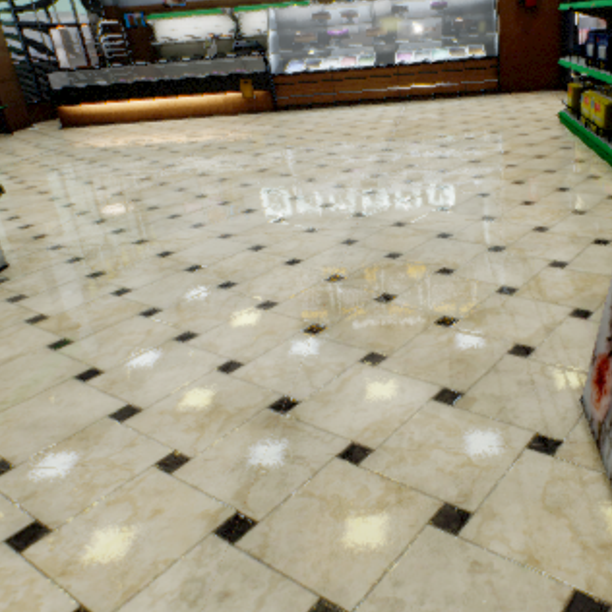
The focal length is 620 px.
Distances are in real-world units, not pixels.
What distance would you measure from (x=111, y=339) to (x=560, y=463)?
7.35 ft

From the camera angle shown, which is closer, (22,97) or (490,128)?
(490,128)

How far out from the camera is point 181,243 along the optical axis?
15.1ft

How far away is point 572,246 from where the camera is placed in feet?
11.3

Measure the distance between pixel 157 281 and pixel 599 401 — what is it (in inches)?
109

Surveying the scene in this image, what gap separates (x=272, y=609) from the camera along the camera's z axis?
1603mm

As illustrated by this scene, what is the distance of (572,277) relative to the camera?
3050 millimetres

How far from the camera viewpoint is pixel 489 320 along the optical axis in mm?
2777

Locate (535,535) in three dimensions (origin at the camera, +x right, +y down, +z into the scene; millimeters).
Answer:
(627, 622, 1615)

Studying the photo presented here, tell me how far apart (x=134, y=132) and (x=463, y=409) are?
962 cm

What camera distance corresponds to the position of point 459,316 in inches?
113

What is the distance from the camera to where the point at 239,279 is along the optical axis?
12.3ft

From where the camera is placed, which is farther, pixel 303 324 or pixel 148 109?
pixel 148 109

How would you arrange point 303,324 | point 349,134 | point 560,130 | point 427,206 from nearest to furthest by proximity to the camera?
point 303,324, point 427,206, point 560,130, point 349,134

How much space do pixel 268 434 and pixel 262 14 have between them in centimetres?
1532

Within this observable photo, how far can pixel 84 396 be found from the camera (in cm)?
278

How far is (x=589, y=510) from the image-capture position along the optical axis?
64.9 inches

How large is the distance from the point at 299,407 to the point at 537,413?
2.90 ft

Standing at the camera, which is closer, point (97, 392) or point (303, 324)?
point (97, 392)

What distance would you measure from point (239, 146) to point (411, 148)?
2.49 metres

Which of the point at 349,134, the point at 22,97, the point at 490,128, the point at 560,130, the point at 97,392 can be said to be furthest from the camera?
the point at 22,97

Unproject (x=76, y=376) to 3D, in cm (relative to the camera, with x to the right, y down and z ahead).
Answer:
(-96, 30, 295)

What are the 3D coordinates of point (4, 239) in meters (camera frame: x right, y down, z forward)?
(-2.26, -0.54, 5.33)
